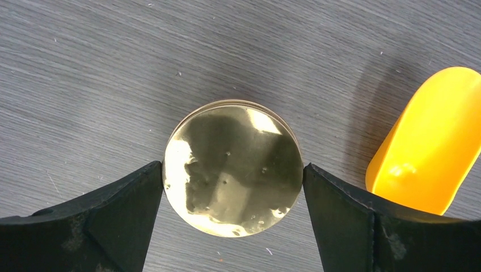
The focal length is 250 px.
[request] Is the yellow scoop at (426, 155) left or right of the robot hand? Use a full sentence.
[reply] Relative to the end effector, the yellow scoop at (426, 155) falls on the right.
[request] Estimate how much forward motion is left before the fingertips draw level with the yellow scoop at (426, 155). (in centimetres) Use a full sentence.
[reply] Along the tool axis, the yellow scoop at (426, 155) sits beyond the tool tip by 2.8 centimeters.
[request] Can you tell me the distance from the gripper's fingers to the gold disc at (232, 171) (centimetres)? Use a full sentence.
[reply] The gap between the jaw tips and the gold disc at (232, 171) is about 0.7 centimeters.
